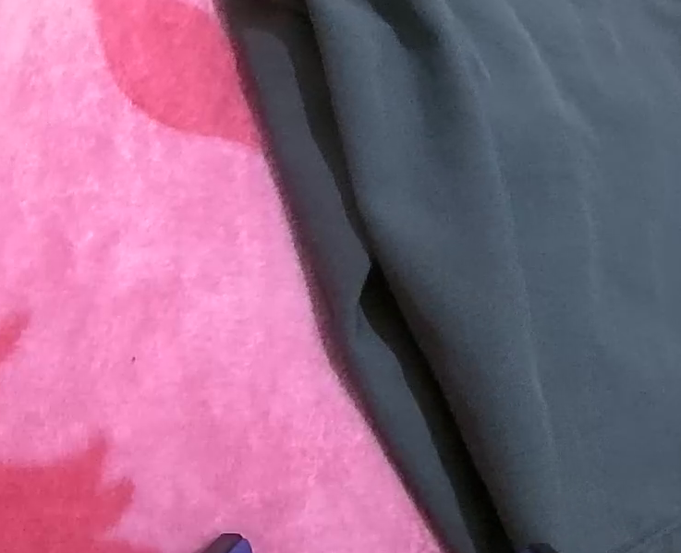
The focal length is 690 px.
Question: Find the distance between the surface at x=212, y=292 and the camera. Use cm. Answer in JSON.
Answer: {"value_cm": 16.7}

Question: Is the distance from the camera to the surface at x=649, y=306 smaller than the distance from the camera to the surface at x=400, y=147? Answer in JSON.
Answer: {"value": false}

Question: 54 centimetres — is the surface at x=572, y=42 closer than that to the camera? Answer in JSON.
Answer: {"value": true}

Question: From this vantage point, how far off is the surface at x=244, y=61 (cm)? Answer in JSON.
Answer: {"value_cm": 18.8}

